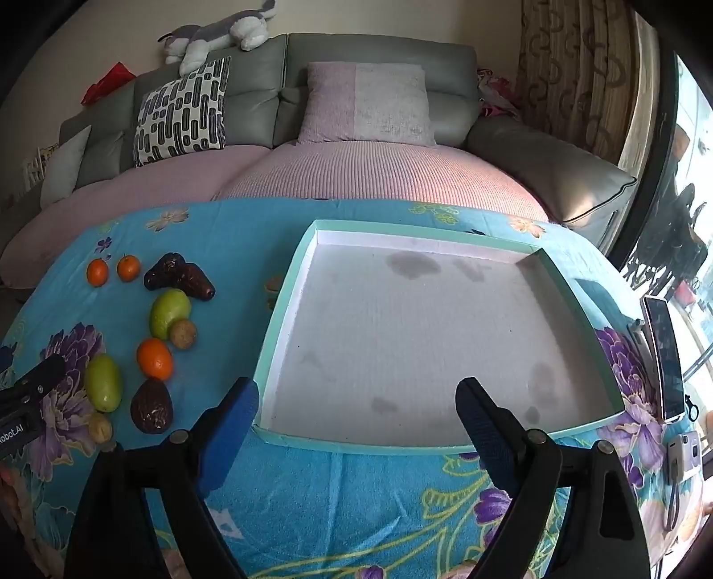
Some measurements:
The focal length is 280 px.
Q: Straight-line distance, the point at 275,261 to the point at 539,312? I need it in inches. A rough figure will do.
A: 12
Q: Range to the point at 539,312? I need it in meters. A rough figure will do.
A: 0.24
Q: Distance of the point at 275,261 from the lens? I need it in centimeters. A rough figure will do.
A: 29
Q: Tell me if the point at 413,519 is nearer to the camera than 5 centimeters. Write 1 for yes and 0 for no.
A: 0
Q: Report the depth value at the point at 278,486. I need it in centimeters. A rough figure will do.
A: 14
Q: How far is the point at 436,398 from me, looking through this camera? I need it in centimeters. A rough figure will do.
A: 18
